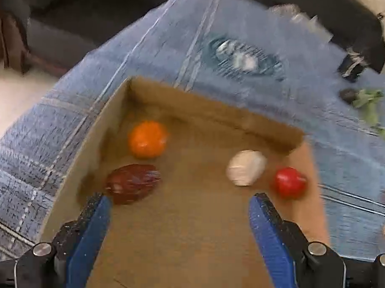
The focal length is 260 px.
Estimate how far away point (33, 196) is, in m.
0.174
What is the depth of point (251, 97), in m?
0.342
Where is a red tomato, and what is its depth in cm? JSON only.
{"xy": [289, 181], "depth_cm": 23.3}
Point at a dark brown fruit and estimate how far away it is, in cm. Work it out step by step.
Position in the image: (132, 182)
Edges: (126, 165), (138, 200)
Apparent size = sqrt((138 - 126)^2 + (200 - 165)^2) = 37 px
True size: about 2.9 cm
Distance from the camera = focal length * true size / apparent size = 260 * 2.9 / 37 = 20.4 cm
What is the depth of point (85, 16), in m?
1.059
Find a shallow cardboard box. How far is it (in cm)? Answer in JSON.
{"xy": [193, 266], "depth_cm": 17.3}
